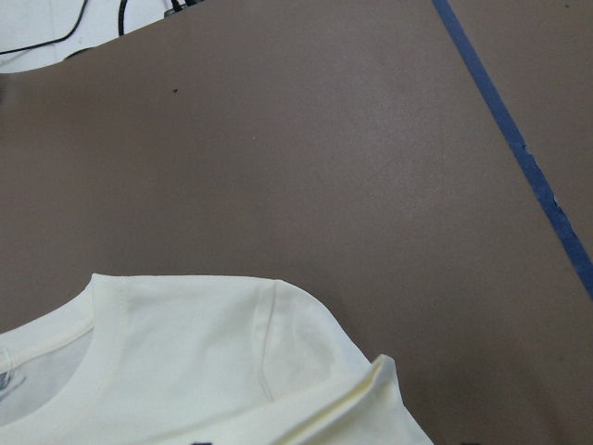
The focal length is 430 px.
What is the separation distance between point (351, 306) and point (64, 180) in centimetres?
24.8

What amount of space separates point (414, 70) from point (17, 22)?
21.74 inches

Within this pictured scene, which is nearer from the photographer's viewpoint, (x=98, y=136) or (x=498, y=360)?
(x=498, y=360)

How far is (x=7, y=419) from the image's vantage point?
28.8 cm

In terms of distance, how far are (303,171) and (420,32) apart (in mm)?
138

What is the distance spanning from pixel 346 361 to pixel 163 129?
0.731ft

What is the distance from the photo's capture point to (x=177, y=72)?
0.355 m

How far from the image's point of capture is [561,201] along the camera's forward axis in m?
0.261

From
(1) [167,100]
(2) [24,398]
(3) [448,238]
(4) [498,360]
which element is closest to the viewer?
(4) [498,360]

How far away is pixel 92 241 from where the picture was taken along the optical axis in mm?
319

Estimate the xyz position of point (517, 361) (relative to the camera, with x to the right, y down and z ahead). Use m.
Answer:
(0.123, 0.078, 0.239)

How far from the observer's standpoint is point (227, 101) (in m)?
0.335

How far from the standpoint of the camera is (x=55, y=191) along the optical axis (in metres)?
0.341

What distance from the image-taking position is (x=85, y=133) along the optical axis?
1.158 feet

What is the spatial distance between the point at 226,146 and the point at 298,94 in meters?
0.067

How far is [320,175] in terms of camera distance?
0.982 ft

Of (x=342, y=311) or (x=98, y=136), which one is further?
(x=98, y=136)

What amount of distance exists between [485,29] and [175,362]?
0.317 metres

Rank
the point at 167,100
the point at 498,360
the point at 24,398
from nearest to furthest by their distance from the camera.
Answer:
the point at 498,360 < the point at 24,398 < the point at 167,100

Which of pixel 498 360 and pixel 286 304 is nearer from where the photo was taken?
pixel 498 360

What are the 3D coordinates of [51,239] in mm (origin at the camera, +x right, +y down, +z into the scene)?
(-188, 14, 327)

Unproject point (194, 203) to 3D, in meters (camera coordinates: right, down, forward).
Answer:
(-0.076, -0.013, 0.312)

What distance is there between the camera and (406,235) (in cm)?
27.4
